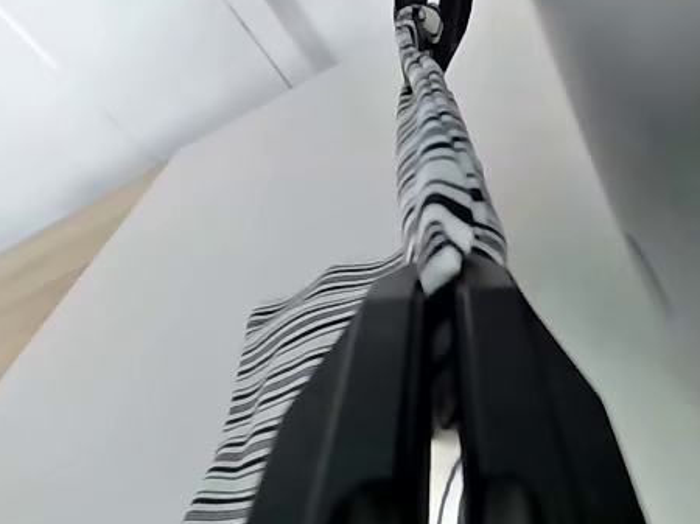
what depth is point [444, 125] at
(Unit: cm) 11.5 cm
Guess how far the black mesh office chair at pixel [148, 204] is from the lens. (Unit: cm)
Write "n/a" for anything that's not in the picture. n/a
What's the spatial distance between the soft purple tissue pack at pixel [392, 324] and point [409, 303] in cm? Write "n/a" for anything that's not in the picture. n/a
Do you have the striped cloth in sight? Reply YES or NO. YES
